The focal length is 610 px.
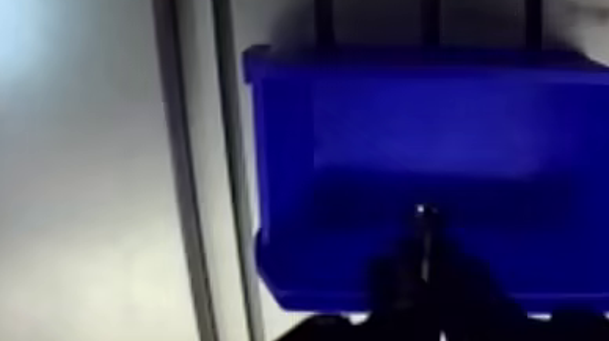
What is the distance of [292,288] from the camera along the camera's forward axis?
0.253 meters

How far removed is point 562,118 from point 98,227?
0.813ft

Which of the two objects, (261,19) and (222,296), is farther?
(222,296)

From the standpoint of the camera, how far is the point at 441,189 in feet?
0.964

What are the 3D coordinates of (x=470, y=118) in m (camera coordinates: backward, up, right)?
(-0.282, 0.025, 0.079)

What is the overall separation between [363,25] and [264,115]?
66mm

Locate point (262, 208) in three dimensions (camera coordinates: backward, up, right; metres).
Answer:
(-0.275, -0.017, -0.019)

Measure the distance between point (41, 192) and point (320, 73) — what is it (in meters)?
0.185

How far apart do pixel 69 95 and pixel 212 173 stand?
8.6cm

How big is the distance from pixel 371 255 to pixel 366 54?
0.092 m

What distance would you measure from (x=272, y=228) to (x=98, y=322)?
13.6cm

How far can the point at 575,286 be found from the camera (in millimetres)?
238

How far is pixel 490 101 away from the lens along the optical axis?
278 millimetres

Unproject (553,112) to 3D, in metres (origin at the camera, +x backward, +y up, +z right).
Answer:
(-0.275, 0.029, 0.121)

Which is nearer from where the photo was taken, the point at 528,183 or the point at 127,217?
the point at 528,183

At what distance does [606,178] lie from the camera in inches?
9.80

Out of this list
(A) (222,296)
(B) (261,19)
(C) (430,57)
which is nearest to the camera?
(C) (430,57)

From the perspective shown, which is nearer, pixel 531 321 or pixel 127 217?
pixel 531 321

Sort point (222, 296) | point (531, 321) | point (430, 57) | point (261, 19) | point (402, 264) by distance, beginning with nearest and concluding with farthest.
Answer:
point (531, 321)
point (402, 264)
point (430, 57)
point (261, 19)
point (222, 296)

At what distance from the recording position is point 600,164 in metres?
0.258

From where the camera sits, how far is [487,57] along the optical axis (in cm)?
23.8

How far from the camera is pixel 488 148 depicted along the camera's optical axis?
0.285 meters

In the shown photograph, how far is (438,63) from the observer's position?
213 mm
